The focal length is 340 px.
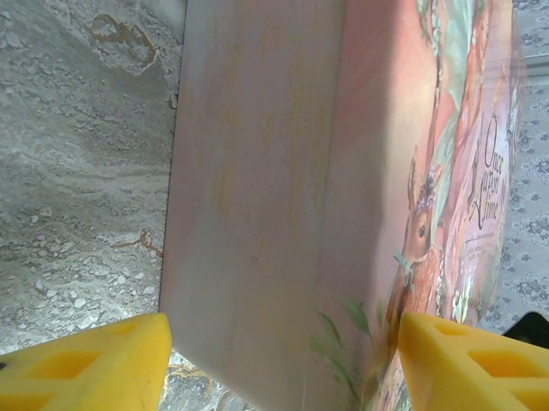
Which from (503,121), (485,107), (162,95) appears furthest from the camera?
(503,121)

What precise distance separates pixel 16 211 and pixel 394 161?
0.103 metres

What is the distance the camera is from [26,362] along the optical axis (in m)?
0.065

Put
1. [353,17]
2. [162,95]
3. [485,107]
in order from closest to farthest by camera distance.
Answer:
[353,17] < [162,95] < [485,107]

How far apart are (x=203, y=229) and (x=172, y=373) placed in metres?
0.073

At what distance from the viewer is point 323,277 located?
82 millimetres

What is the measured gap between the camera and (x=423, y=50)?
0.272ft

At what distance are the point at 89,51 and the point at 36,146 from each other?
3.4 centimetres

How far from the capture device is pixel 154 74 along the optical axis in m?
0.120

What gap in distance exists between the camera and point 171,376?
142 millimetres

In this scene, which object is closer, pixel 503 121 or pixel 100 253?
pixel 100 253

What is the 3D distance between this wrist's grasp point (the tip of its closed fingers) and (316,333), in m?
0.013

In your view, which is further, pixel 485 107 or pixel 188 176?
pixel 485 107

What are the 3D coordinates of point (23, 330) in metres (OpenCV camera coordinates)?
(-0.076, 0.037, 0.099)

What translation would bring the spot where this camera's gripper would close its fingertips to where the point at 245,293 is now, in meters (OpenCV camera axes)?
(-0.011, -0.009, 0.006)

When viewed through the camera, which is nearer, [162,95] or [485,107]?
[162,95]

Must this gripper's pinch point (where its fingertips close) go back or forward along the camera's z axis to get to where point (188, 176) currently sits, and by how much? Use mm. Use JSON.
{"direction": "forward", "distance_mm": 26}

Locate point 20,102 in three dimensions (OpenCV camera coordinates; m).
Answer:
(-0.071, -0.029, 0.092)

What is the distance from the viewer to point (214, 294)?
0.354ft

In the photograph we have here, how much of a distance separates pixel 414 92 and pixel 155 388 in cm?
9.9

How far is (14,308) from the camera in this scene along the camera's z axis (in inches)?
3.81

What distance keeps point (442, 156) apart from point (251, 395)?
0.092m

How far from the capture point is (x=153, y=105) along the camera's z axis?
12.1cm

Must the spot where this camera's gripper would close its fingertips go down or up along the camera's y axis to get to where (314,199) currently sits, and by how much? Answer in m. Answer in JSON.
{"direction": "up", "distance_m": 0.037}

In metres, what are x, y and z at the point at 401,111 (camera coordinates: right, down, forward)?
(0.028, -0.022, 0.077)

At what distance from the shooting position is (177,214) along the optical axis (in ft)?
0.407

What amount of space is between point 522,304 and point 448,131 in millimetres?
692
